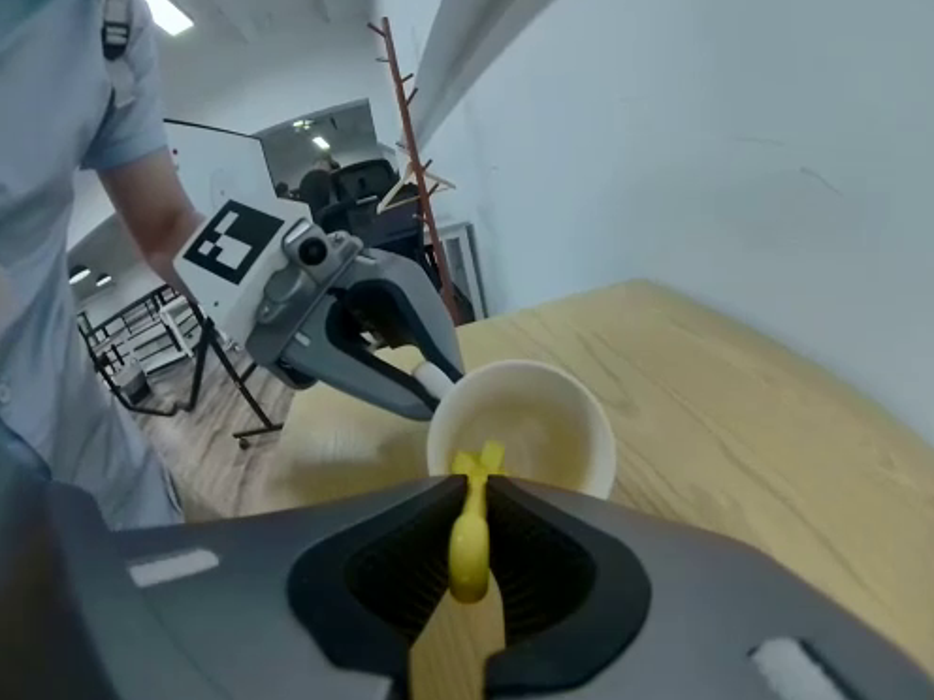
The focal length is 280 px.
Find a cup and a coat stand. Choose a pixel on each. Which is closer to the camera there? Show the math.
Cup: pixel (520, 424), depth ≈ 13.7 cm
Coat stand: pixel (403, 108), depth ≈ 92.8 cm
Comparison: 13.7 < 92.8
Answer: cup
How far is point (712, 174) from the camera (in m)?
0.292
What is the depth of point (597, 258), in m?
0.614
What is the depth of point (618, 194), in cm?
48.1
